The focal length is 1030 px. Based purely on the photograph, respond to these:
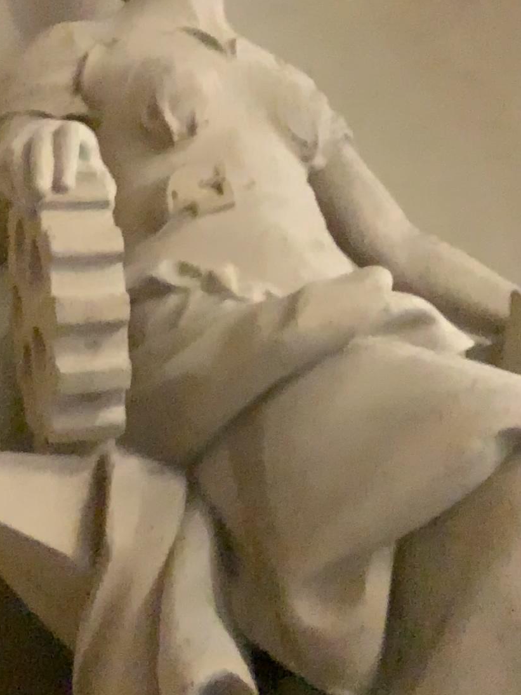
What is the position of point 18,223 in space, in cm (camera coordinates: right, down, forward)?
(-40, -21, 169)

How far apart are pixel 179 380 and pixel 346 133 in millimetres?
1667

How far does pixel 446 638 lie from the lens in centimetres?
141

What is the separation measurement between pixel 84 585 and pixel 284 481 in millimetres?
364

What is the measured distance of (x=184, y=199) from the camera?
220cm

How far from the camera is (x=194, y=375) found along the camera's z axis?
1.68 metres

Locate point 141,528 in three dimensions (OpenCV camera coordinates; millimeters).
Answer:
(-190, 289, 1641)

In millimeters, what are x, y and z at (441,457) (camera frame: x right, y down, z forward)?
(250, 151, 1431)

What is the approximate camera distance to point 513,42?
386cm

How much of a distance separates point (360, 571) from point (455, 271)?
1212 mm

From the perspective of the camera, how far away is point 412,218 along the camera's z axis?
12.0 feet

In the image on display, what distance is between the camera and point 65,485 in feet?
5.35

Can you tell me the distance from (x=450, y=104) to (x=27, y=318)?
2500 mm

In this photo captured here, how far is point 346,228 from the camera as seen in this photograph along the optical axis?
262 centimetres

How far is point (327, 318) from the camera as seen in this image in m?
1.65

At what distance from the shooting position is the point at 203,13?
2.58m

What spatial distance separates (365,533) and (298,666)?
0.26 m
